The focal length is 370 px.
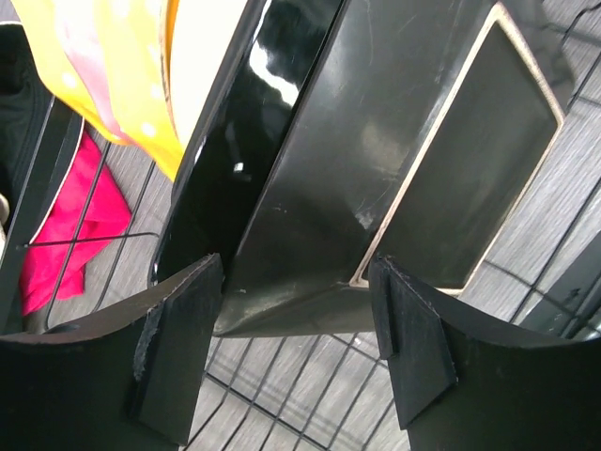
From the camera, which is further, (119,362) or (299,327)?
(299,327)

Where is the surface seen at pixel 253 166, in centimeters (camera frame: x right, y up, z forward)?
(-1.8, 2.2, 13.8)

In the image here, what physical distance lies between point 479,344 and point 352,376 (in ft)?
0.96

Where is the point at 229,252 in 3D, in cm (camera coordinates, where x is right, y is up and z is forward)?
(-2.9, -1.1, 14.6)

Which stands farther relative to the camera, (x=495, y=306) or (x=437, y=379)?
(x=495, y=306)

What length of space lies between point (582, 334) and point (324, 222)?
0.27 m

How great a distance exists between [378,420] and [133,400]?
308mm

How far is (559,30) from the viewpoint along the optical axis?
0.903 feet

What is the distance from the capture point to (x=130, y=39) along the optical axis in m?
0.15

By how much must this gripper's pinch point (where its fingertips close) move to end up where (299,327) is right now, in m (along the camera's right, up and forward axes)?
(0.001, -0.031, 0.026)

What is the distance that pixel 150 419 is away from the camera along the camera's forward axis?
86 millimetres

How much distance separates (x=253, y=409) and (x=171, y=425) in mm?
292

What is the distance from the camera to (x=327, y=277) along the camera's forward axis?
16.5 centimetres

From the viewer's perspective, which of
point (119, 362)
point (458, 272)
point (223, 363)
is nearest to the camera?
point (119, 362)

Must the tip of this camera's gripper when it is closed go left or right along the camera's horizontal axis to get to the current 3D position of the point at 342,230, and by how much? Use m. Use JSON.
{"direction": "right", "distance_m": 0.020}

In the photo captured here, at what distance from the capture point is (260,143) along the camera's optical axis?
13.6 cm

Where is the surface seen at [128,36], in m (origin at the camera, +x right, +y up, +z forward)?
(-0.071, 0.077, 0.148)

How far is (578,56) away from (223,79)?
0.936ft

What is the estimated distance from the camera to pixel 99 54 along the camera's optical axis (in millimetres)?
164

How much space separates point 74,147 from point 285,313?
0.31 m

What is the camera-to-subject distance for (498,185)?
0.694 feet

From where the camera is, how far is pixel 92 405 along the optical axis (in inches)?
2.51

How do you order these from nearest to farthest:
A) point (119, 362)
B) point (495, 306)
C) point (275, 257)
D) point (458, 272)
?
1. point (119, 362)
2. point (275, 257)
3. point (458, 272)
4. point (495, 306)

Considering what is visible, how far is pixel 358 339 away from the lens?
32.8cm

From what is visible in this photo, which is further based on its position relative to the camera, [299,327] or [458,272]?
[458,272]

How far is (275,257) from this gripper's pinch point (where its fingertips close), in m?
0.01

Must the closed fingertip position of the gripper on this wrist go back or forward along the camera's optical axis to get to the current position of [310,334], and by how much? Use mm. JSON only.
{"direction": "forward", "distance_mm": 35}
